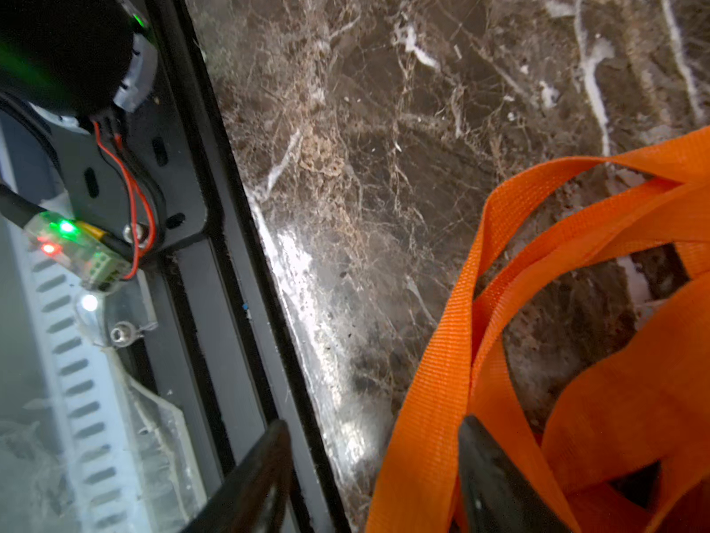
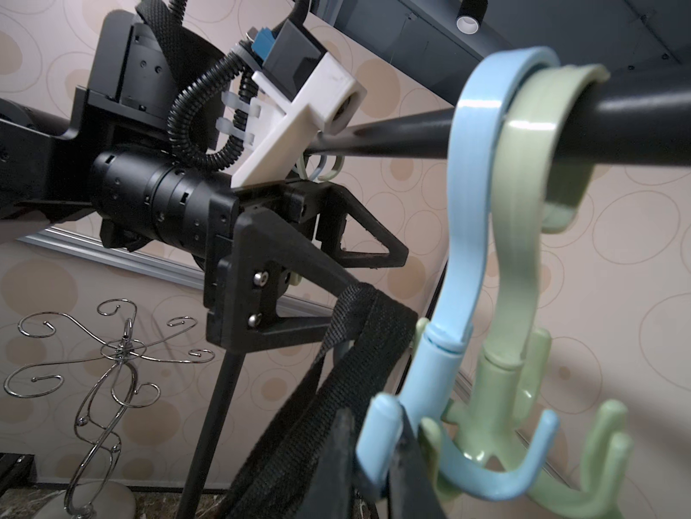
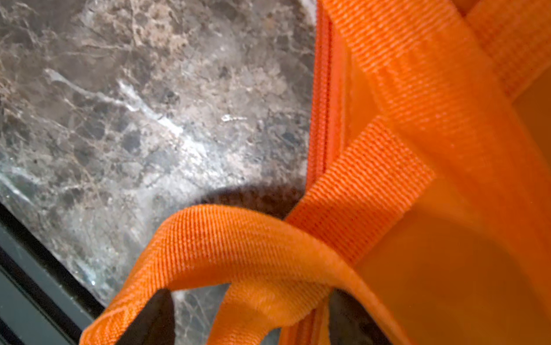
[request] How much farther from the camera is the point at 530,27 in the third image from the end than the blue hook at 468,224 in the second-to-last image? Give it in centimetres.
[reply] 7.2 centimeters
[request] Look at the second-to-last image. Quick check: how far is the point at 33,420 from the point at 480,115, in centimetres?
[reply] 88.3 centimeters
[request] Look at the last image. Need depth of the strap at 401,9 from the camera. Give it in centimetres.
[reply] 8.5 centimeters
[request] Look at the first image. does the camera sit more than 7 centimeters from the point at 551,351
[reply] Yes
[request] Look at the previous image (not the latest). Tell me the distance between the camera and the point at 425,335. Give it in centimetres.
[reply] 8.1 centimeters
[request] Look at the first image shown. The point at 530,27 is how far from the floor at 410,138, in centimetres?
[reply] 7.9 centimeters
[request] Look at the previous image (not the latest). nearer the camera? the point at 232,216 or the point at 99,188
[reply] The point at 232,216
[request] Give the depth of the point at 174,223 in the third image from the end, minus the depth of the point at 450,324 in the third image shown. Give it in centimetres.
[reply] 5.3 centimeters
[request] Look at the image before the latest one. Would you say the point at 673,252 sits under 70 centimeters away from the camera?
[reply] Yes
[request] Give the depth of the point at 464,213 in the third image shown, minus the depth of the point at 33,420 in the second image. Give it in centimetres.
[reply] -50.8 centimeters
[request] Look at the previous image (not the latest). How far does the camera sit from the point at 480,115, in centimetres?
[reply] 6.1 centimeters
